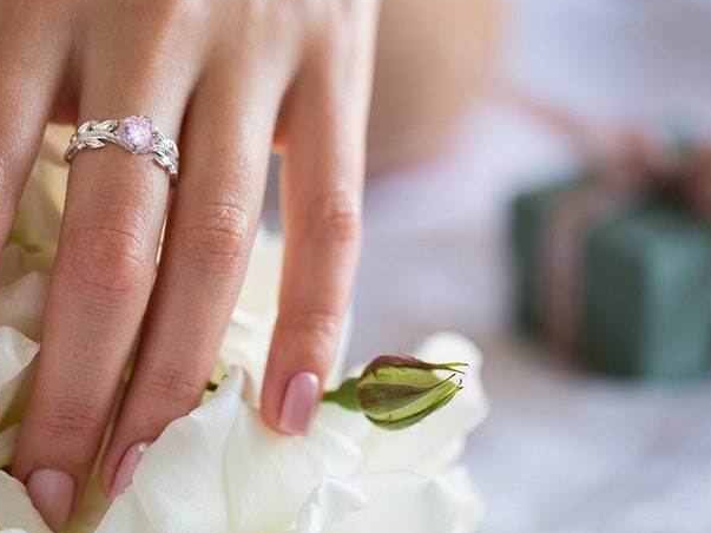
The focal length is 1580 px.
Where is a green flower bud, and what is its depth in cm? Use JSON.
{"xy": [399, 390], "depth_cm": 25.7}
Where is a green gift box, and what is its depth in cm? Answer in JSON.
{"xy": [620, 280], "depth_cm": 48.5}
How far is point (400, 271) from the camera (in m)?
0.553
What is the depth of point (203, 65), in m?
0.303
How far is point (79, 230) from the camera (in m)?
0.274
